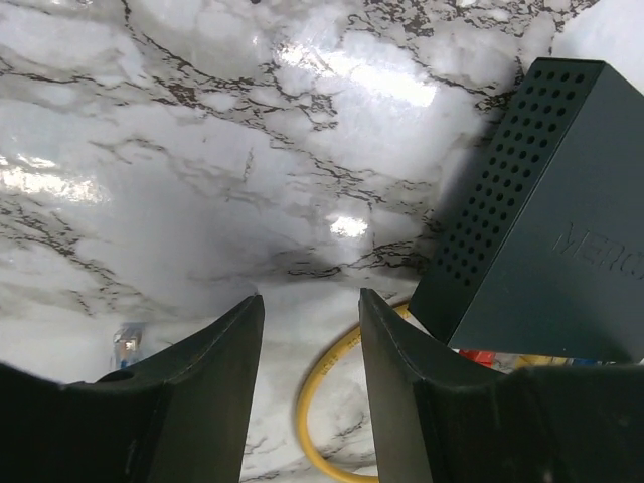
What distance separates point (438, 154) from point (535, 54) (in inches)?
1.92

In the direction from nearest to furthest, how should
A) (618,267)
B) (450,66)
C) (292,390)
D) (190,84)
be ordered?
(190,84) < (450,66) < (618,267) < (292,390)

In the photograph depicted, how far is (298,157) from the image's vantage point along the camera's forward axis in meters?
0.131

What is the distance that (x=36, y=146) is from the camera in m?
0.106

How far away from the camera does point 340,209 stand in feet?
0.475

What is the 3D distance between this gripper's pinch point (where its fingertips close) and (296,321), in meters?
0.019

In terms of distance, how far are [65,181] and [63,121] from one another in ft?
0.056

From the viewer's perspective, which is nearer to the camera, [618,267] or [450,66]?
[450,66]

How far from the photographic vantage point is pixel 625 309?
0.561 feet

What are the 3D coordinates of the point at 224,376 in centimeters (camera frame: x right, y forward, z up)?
(-2.3, 9.2, -3.1)

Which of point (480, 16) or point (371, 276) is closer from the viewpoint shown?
point (480, 16)

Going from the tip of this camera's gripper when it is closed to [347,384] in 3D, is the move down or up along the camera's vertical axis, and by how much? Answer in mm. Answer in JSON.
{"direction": "down", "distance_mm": 48}

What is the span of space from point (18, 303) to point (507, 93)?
0.182 m

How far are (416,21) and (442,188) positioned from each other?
6.0 cm

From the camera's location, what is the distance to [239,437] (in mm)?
110

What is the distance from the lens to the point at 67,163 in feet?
0.363

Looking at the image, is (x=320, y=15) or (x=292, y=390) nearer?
(x=320, y=15)

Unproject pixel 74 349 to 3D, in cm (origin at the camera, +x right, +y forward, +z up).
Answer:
(-8.8, 13.7, -3.6)

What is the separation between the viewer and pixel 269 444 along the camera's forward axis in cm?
19.3

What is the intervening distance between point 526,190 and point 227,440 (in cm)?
11.3

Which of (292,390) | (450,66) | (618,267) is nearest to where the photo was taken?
(450,66)

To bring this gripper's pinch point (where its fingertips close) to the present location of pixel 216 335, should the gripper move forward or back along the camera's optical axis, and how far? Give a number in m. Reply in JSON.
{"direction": "back", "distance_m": 0.053}

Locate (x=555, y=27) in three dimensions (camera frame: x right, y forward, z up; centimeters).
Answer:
(8.2, 13.8, 7.8)

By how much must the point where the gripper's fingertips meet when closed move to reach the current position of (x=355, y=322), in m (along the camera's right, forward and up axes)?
(0.020, 0.024, -0.015)

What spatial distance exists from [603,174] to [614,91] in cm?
2.7

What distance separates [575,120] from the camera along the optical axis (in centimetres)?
11.6

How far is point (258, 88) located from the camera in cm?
11.7
